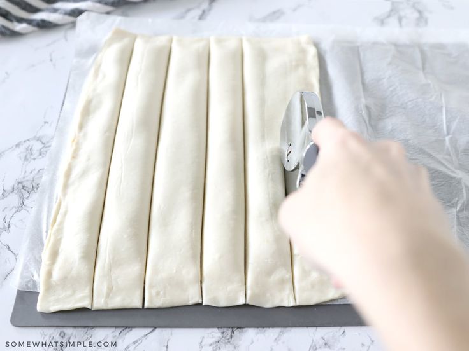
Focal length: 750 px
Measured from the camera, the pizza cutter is 62 cm away.
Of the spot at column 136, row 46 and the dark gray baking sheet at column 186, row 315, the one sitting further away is the spot at column 136, row 46.
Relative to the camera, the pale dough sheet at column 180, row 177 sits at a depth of 65 cm.
